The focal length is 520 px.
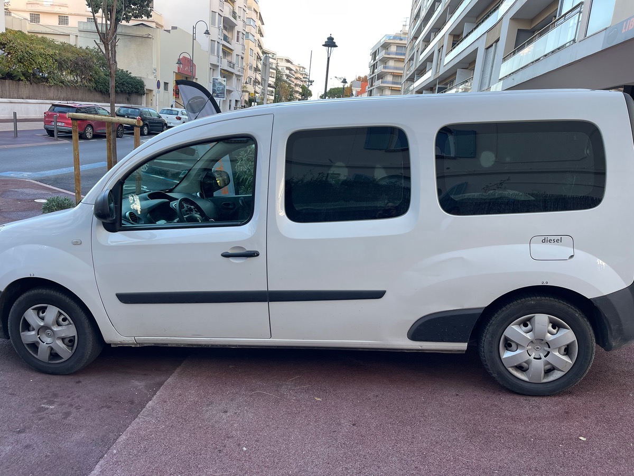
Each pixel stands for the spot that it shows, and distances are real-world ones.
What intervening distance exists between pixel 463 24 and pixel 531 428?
119 feet

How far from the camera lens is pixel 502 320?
10.9 feet

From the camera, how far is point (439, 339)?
345 cm

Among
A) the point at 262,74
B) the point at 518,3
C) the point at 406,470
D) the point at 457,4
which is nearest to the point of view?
the point at 406,470

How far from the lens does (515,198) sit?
3242 millimetres

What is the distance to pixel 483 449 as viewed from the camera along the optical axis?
2885 mm

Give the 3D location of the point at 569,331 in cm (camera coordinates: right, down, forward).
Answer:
(160, 59, 330)

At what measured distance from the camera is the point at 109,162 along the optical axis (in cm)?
718

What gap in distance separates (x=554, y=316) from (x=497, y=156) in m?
1.08

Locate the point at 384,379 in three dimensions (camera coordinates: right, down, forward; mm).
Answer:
(488, 1016, 3740)

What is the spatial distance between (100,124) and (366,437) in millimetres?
25571

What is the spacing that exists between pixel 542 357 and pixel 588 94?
1670 mm

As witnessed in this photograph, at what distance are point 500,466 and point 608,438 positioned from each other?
76 cm

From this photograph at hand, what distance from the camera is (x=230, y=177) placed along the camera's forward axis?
3969 mm

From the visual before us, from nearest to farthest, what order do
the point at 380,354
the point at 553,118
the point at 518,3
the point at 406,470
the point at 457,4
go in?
1. the point at 406,470
2. the point at 553,118
3. the point at 380,354
4. the point at 518,3
5. the point at 457,4

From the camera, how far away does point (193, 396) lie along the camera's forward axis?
135 inches

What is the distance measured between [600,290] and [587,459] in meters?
1.02

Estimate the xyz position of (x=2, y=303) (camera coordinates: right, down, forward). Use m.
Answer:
(-2.27, 0.47, 3.75)

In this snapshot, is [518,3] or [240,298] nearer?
[240,298]

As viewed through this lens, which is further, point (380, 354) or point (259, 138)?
point (380, 354)

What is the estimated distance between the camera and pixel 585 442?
2.96 m

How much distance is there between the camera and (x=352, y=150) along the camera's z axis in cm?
332

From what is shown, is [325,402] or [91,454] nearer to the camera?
[91,454]
